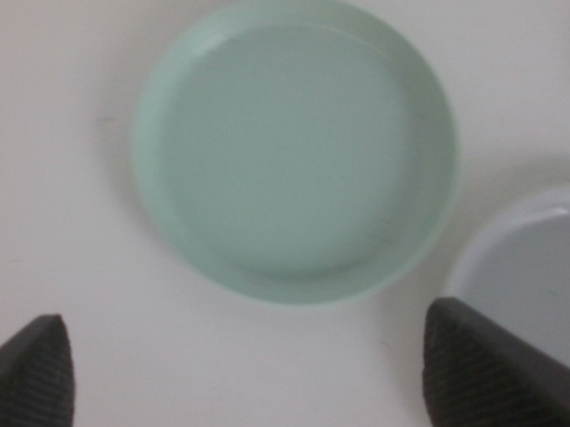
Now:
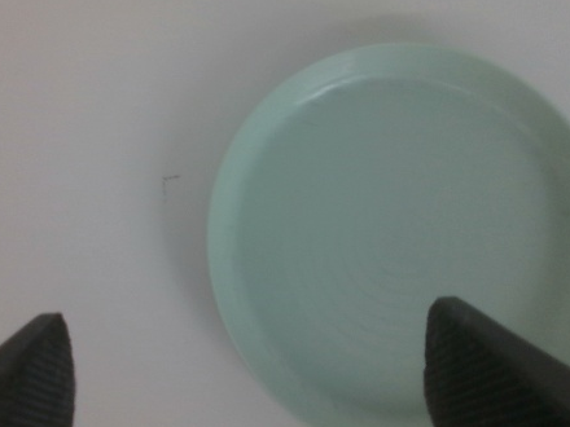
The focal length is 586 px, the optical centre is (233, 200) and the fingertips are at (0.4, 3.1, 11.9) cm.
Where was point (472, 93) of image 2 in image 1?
[337, 30]
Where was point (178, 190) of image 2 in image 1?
[113, 128]
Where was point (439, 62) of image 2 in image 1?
[307, 7]
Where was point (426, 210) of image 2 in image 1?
[310, 126]
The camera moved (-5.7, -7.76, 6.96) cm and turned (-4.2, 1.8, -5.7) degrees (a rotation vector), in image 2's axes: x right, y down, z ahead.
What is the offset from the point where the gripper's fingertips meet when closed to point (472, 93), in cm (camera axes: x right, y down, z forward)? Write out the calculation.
Same point in image 1: (337, 30)
Lens distortion: small
Without the rotation = (337, 30) rotated by (4.2, -1.8, 5.7) degrees = (339, -6)
Shift in x = 339 - 472 = -133 px
Pixels from centre = 339 - 233 = 106 px
Depth = (focal length * move right - pixels from centre * move ahead) / shift = (586 * (-5.7) - 106 * 6.96) / (-133) = (-3340.2 - 737.76) / (-133) = -4077.96 / (-133) = 30.7 cm
Right of the camera = (x - centre x) * depth / focal length = (472 - 233) * 30.7 / 586 = 12.5 cm
Down from the camera = (y - centre y) * depth / focal length = (93 - 200) * 30.7 / 586 = -5.6 cm
Offset = (right, down, depth) - fingertips = (12.5, -5.6, 30.7) - (0.4, 3.1, 11.9) = (12.1, -8.7, 18.8) cm
Between the fingers? no
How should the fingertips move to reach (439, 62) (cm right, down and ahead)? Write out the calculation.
Same point in image 1: (307, 7)
Lens distortion: small
Without the rotation = (307, 7) rotated by (4.2, -1.8, 5.7) degrees = (311, -33)
Shift in x = 311 - 439 = -128 px
Pixels from centre = 311 - 233 = 78 px
Depth = (focal length * move right - pixels from centre * move ahead) / shift = (586 * (-5.7) - 78 * 6.96) / (-128) = (-3340.2 - 542.88) / (-128) = -3883.08 / (-128) = 30.3 cm
Right of the camera = (x - centre x) * depth / focal length = (439 - 233) * 30.3 / 586 = 10.7 cm
Down from the camera = (y - centre y) * depth / focal length = (62 - 200) * 30.3 / 586 = -7.1 cm
Offset = (right, down, depth) - fingertips = (10.7, -7.1, 30.3) - (0.4, 3.1, 11.9) = (10.3, -10.2, 18.4) cm
Between the fingers? no
